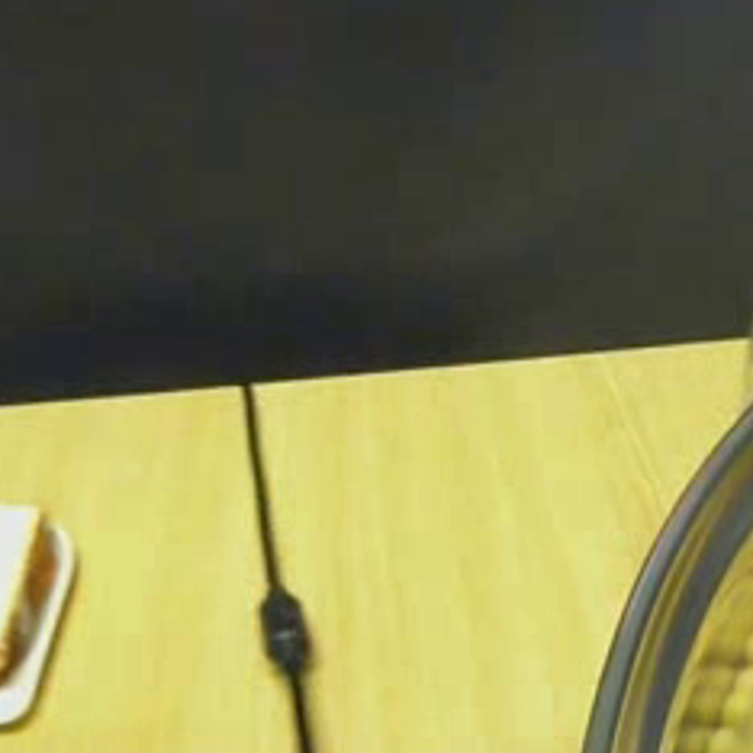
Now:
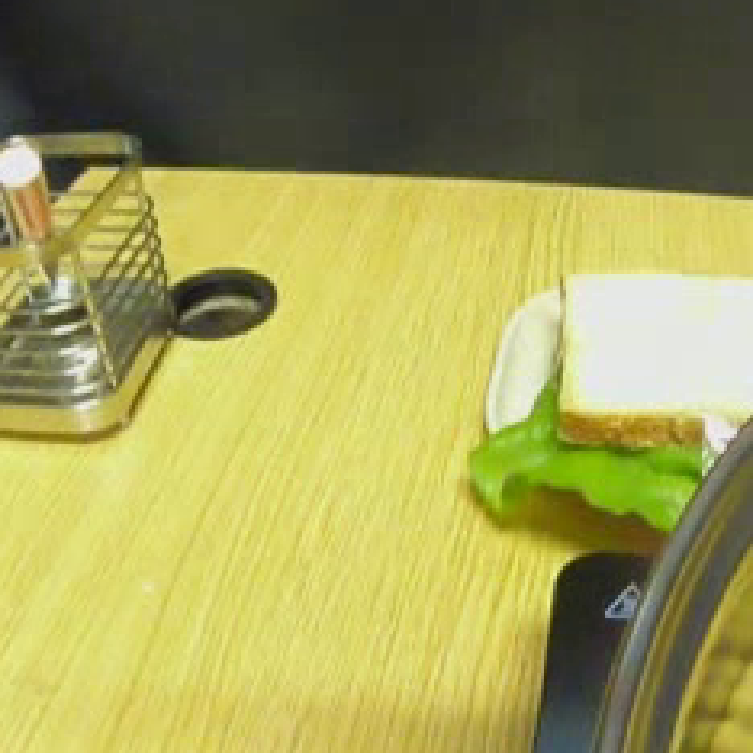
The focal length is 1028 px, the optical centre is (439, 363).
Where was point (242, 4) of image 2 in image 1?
out of view
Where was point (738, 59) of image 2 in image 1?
[71, 255]
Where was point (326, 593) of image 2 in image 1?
out of view
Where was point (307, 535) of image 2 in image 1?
out of view
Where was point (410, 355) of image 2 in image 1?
out of view
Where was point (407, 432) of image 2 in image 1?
out of view
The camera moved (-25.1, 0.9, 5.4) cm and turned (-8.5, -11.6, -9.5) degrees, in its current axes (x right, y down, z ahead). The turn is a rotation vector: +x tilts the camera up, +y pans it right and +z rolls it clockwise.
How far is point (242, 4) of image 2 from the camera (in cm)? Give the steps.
Match in image 1: out of view, so can't triangulate
Depth ≈ 58.2 cm
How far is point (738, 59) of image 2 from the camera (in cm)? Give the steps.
Match in image 1: (71, 255)
Lens distortion: too large to triangulate
Depth ≈ 55.1 cm
